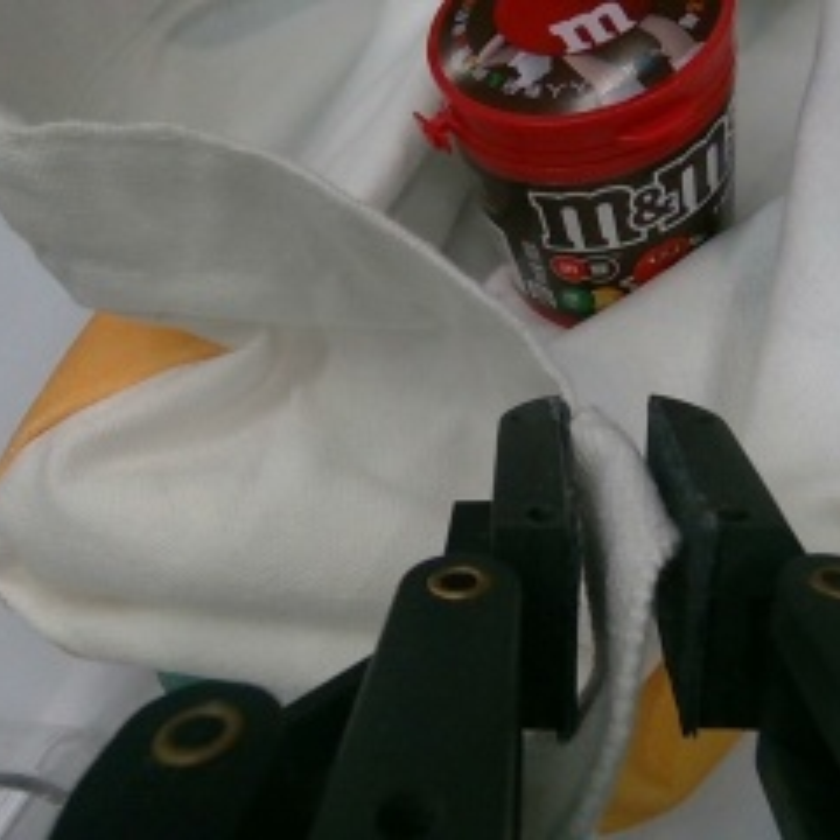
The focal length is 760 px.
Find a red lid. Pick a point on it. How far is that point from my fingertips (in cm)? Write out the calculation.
Where the fingertips would meet: pixel (594, 469), depth ≈ 11.4 cm
Red lid: pixel (582, 82), depth ≈ 14.4 cm
Ahead = object depth - fingertip depth = 14.4 - 11.4 = 3.0 cm
Right of the fingertips ≈ 0.0 cm
Down from the fingertips ≈ -7.1 cm
Distance = √(ahead² + right² + down²) = √(3.0² + 0.0² + (-7.1)²) = 7.7 cm
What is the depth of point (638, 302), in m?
0.177
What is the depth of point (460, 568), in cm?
7.2
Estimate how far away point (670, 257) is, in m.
0.179
